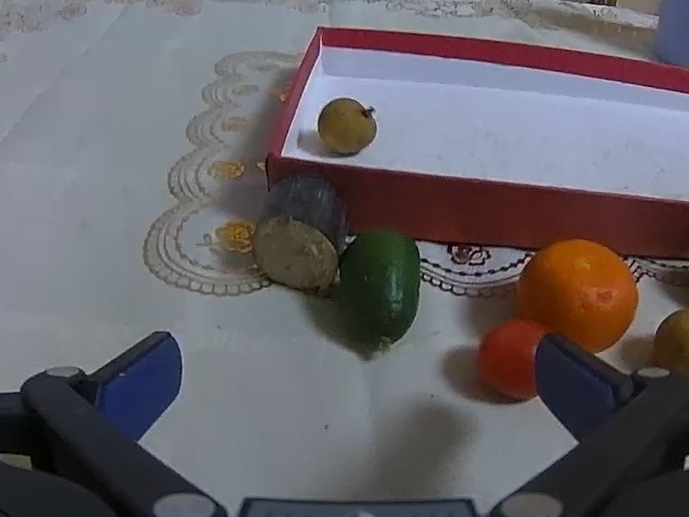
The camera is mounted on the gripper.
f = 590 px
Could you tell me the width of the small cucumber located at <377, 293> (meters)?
0.027 m
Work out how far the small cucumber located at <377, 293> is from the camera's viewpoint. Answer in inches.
7.4 in
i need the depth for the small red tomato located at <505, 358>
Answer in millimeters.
170 mm
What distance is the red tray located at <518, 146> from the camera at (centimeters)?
32.4 cm
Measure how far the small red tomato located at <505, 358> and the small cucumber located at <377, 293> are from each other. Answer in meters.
0.045 m
